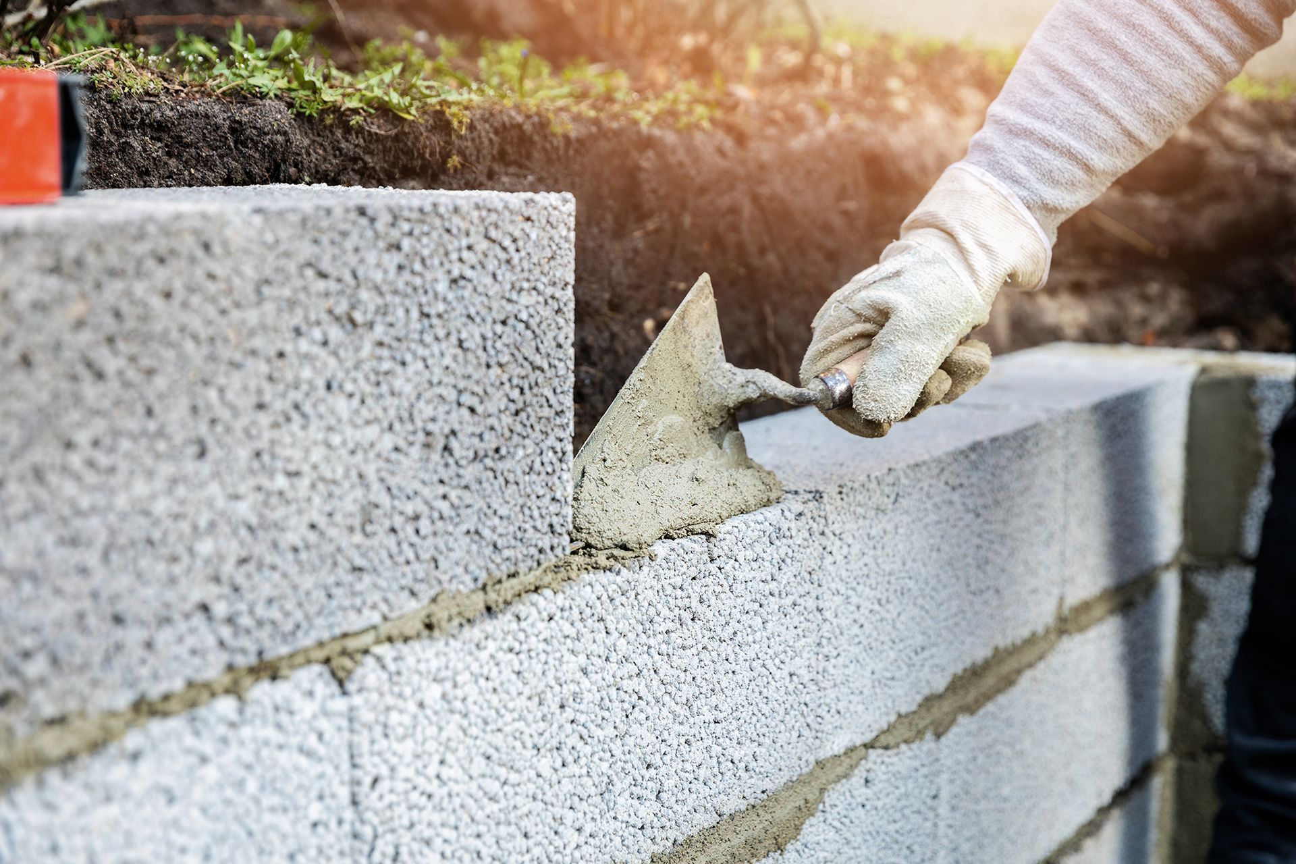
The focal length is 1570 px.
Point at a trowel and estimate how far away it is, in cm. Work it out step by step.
Location: (683, 437)
Edges: (582, 541), (862, 352)
Span in the image = √((862 − 582)² + (541 − 352)²) = 338 px
Actual span ≈ 20.4 cm
Distance = focal length × actual span ÷ span in the image = 1570 × 20.4 ÷ 338 = 94.8 cm
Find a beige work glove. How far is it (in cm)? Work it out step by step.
Location: (928, 301)
Edges: (835, 422), (1011, 192)
Span in the image = √((1011 − 835)² + (422 − 192)²) = 290 px
Actual span ≈ 18.5 cm
Distance = focal length × actual span ÷ span in the image = 1570 × 18.5 ÷ 290 = 100.2 cm
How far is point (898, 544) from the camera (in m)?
1.062
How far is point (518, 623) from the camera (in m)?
0.825
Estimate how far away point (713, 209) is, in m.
1.300
